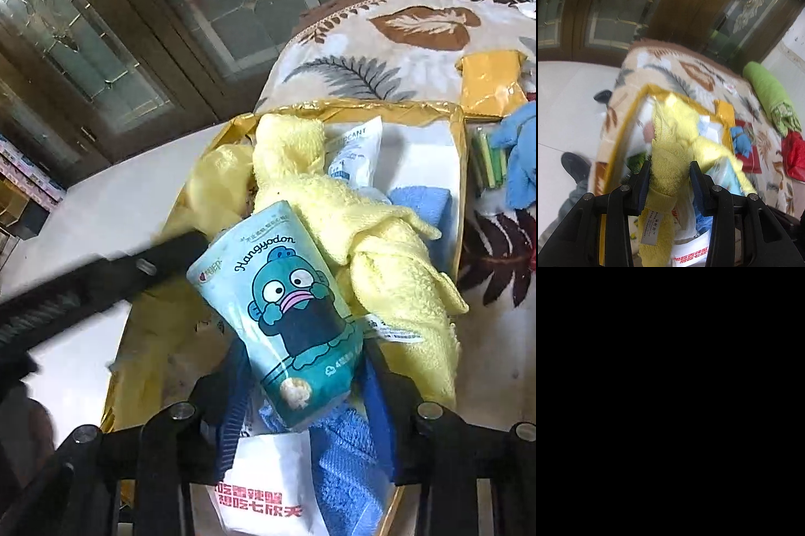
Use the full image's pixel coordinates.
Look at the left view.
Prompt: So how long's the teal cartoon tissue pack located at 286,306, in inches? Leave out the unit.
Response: 3.0

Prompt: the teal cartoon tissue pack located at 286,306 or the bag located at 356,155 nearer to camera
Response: teal cartoon tissue pack

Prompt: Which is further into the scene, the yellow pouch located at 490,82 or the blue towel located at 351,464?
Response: yellow pouch

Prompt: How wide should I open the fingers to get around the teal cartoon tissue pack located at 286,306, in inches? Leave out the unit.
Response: 1.5

